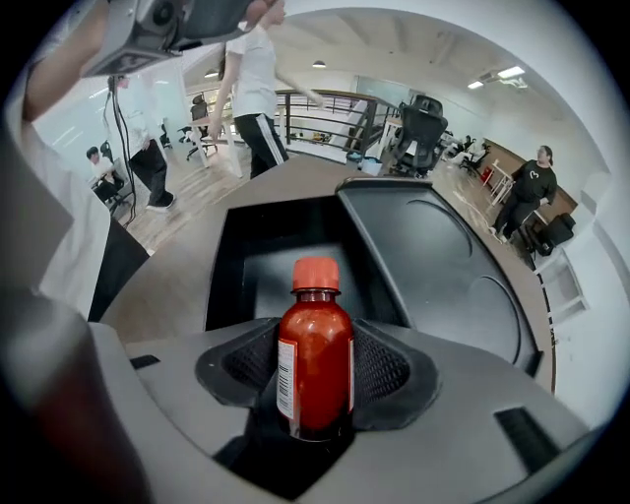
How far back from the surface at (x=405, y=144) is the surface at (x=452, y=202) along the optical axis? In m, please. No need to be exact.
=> About 0.5 m.
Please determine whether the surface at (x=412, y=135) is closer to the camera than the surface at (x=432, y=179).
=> Yes.
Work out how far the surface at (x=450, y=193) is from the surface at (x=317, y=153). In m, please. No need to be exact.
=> About 2.6 m.
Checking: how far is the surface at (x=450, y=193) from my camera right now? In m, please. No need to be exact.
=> About 2.2 m.
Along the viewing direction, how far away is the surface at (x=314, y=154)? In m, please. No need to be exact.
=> About 2.2 m.
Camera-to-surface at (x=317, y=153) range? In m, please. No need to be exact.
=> About 2.3 m.
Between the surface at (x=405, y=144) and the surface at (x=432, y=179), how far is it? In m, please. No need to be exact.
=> About 1.6 m.
